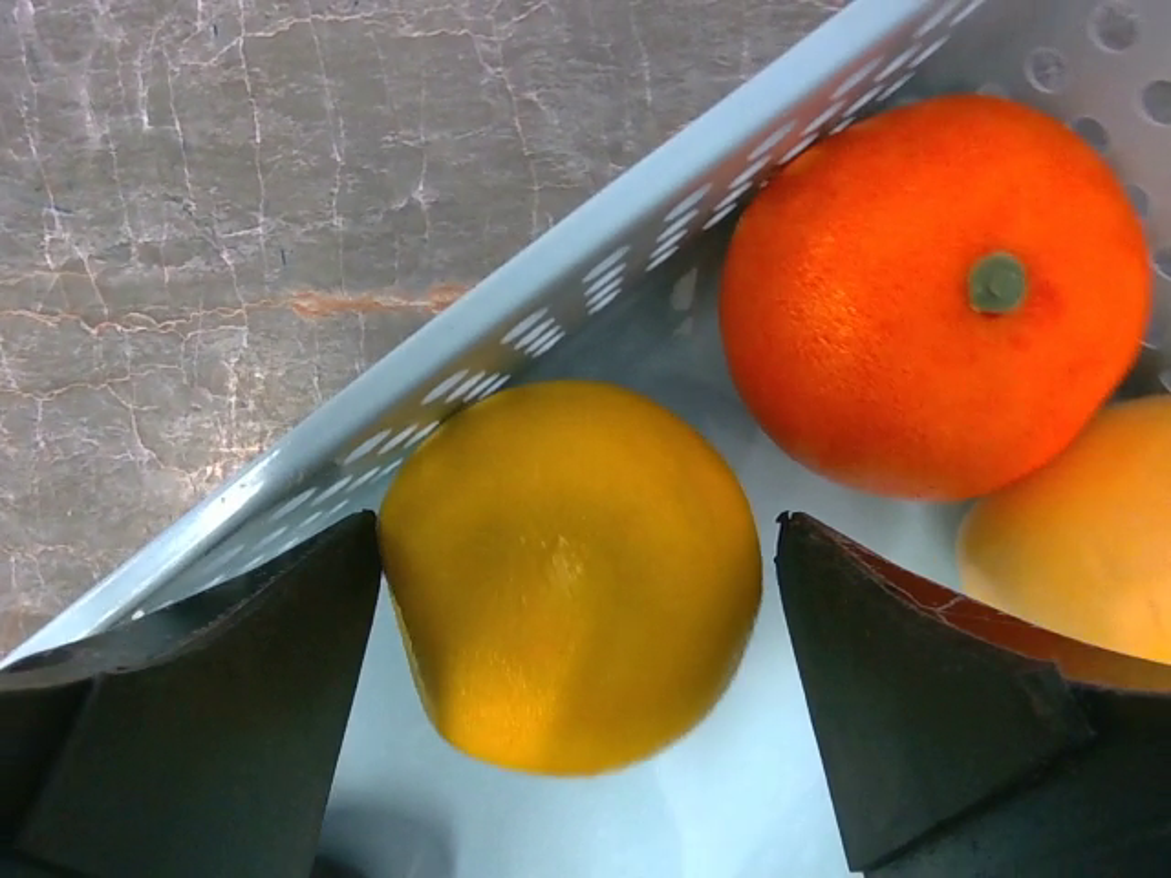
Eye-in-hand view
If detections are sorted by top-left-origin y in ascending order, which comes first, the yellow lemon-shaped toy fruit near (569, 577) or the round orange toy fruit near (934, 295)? the round orange toy fruit
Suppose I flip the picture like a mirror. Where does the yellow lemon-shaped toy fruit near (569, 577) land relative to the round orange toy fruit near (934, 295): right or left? right
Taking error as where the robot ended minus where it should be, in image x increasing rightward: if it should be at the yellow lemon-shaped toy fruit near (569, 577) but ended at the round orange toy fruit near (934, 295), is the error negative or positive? positive
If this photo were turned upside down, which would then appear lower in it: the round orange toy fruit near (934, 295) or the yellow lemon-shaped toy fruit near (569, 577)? the round orange toy fruit
